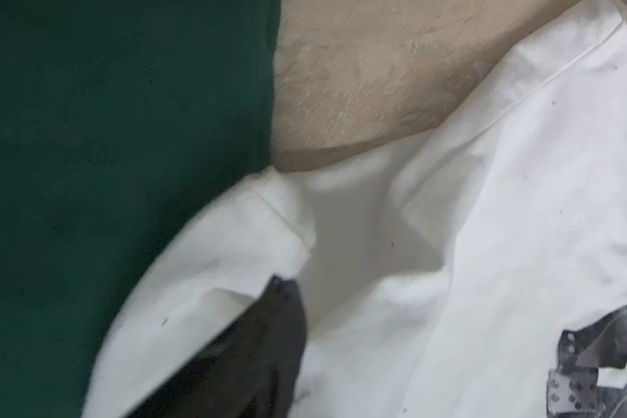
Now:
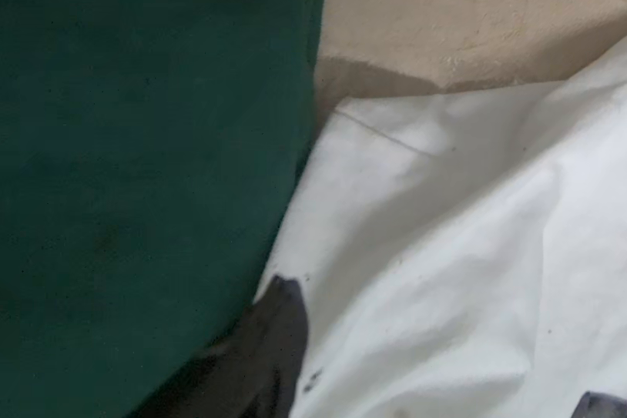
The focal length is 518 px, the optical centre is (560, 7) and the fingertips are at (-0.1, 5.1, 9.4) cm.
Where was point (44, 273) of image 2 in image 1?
[0, 256]
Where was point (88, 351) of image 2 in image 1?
[46, 331]
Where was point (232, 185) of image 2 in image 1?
[191, 167]
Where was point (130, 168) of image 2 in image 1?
[88, 152]
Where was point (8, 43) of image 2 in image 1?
out of view
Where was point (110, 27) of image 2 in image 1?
[66, 13]
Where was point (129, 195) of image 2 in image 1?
[86, 177]
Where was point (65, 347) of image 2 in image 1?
[22, 328]
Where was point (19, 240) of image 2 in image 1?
out of view
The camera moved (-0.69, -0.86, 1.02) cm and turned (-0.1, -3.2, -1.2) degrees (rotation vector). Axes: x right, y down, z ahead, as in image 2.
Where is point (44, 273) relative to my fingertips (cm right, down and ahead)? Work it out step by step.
Same point in image 1: (0, 256)
Lens distortion: small
With the camera's turn undone = (0, 256) rotated by (0.1, 3.2, 1.2) degrees = (55, 230)
Shift in y = 230 - 273 = -43 px
Pixels from centre = 230 - 7 = 223 px
Depth = (focal length * move down - pixels from centre * move ahead) / shift = (518 * (-0.86) - 223 * 1.02) / (-43) = (-445.48 - 227.46) / (-43) = -672.94 / (-43) = 15.6 cm
Right of the camera ≈ -15.6 cm
Down from the camera ≈ 7.6 cm
From the fingertips = (right, down, depth) - fingertips = (-15.6, 7.6, 15.6) - (-0.1, 5.1, 9.4) = (-15.5, 2.5, 6.2) cm
Would closing now pinch that exact spot? no
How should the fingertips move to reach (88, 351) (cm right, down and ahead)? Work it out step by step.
Same point in image 1: (46, 331)
Lens distortion: small
With the camera's turn undone = (46, 331) rotated by (0.1, 3.2, 1.2) degrees = (95, 303)
Shift in y = 303 - 351 = -48 px
Pixels from centre = 303 - 7 = 296 px
Depth = (focal length * move down - pixels from centre * move ahead) / shift = (518 * (-0.86) - 296 * 1.02) / (-48) = (-445.48 - 301.92) / (-48) = -747.4 / (-48) = 15.6 cm
Right of the camera ≈ -14.2 cm
Down from the camera ≈ 9.8 cm
From the fingertips = (right, down, depth) - fingertips = (-14.2, 9.8, 15.6) - (-0.1, 5.1, 9.4) = (-14.1, 4.7, 6.2) cm
Would closing now pinch that exact spot? no
